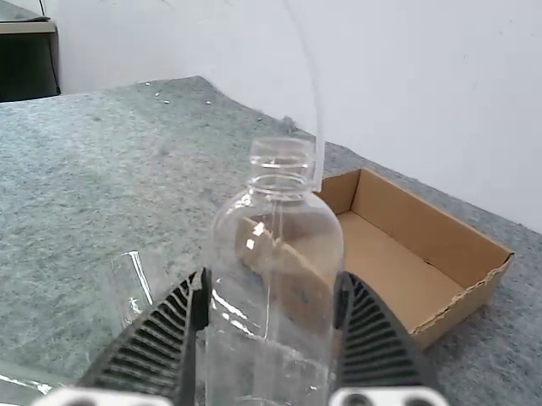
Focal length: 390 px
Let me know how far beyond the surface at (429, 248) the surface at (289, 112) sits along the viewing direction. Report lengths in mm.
269

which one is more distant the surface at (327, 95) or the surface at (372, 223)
surface at (327, 95)

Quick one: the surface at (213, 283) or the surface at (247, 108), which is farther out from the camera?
surface at (247, 108)

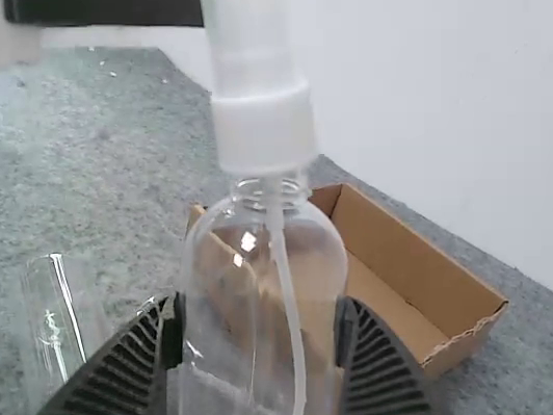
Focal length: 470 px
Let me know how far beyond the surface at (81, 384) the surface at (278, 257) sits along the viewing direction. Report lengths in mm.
27

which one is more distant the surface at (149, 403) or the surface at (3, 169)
surface at (3, 169)

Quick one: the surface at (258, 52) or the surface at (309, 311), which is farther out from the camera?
surface at (309, 311)

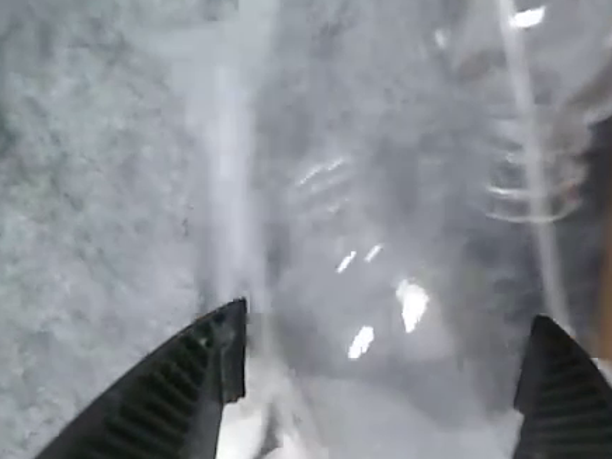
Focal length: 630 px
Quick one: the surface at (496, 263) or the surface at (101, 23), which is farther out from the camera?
surface at (496, 263)

